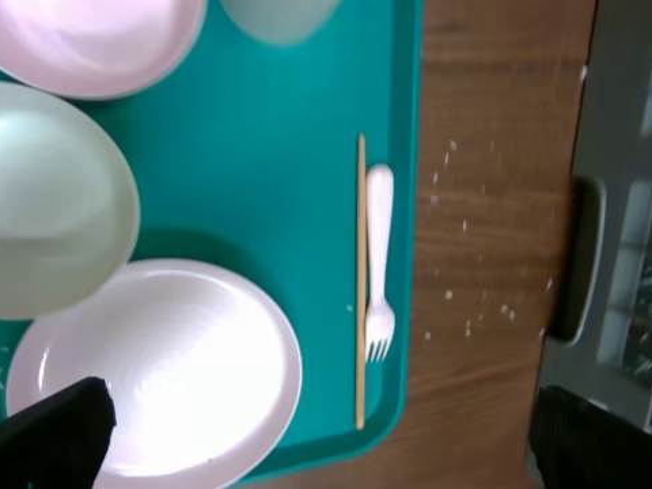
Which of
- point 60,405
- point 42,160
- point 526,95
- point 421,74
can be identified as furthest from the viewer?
point 526,95

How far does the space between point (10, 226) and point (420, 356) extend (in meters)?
0.32

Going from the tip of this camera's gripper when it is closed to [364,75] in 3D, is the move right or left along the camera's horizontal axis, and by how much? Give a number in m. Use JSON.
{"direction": "right", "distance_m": 0.028}

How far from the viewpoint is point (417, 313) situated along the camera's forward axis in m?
0.37

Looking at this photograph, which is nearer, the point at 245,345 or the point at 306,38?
the point at 306,38

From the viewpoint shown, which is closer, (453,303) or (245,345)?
(245,345)

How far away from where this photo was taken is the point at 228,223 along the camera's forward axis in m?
0.30

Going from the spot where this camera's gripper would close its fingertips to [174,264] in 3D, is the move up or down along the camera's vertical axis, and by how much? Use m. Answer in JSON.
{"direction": "up", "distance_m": 0.021}

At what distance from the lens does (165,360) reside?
0.31m

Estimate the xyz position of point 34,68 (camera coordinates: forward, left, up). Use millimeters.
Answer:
(221, 148, 89)

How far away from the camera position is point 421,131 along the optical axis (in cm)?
33.0

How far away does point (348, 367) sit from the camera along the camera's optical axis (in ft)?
1.18

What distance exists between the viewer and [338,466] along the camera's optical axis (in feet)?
1.26

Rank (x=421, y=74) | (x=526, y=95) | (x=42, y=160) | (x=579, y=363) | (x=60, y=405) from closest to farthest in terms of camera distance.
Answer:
(x=60, y=405)
(x=42, y=160)
(x=421, y=74)
(x=526, y=95)
(x=579, y=363)

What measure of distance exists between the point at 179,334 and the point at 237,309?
0.140ft

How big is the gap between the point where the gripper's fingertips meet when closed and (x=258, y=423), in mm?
271

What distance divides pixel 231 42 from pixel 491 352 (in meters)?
0.34

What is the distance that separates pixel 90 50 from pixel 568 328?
429 millimetres

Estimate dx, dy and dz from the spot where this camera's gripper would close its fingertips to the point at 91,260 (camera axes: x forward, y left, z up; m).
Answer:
(0.166, 0.138, 0.025)

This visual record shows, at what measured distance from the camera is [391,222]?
13.17 inches

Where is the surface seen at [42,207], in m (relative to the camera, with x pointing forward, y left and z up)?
(0.259, 0.168, 0.022)

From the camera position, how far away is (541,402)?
0.09 m

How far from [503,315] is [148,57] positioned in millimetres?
348

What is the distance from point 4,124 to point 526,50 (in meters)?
0.35

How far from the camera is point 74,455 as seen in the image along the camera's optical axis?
81 mm

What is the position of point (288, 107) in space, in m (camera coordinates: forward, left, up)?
(0.293, 0.025, 0.091)

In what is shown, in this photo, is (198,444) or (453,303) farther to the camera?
(453,303)
